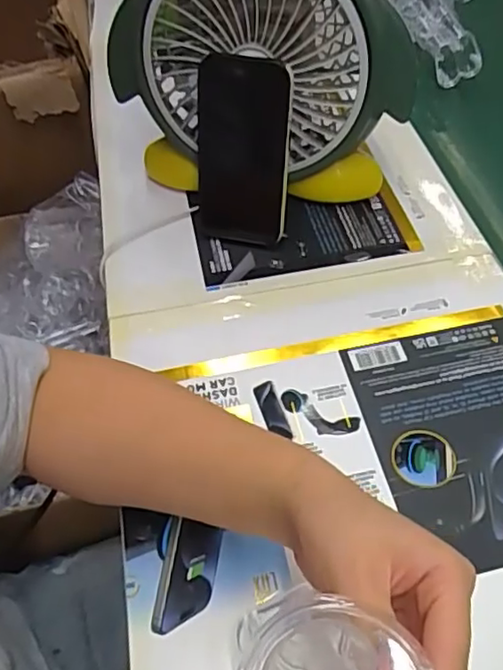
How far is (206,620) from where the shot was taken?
13.68 inches

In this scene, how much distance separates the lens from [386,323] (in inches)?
18.88

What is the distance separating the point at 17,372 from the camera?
14.86 inches

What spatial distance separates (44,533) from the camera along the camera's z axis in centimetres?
57.2

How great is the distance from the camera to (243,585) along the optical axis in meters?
0.36

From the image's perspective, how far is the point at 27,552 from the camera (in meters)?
0.57

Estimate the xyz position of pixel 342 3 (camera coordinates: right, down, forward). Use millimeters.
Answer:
(69, -247, 450)

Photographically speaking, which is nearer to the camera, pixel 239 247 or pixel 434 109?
pixel 239 247

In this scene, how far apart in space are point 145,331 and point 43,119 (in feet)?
1.36

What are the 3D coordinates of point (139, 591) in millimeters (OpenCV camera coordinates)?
(-66, 153, 360)

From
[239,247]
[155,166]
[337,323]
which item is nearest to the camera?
[337,323]

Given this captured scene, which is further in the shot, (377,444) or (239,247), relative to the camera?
(239,247)

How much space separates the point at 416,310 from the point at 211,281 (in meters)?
0.17

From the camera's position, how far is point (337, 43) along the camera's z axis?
472mm

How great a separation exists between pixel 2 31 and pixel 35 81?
0.44 meters

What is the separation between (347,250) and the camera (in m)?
0.54

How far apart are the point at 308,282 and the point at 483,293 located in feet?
0.47

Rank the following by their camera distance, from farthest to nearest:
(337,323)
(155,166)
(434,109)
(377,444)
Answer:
1. (434,109)
2. (155,166)
3. (337,323)
4. (377,444)

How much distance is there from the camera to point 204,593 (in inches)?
14.10

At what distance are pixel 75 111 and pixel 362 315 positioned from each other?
1.608 feet

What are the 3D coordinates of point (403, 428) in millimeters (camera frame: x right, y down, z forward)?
(108, 66, 417)

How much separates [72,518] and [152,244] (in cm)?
26.7

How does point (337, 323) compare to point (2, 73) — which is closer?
point (337, 323)
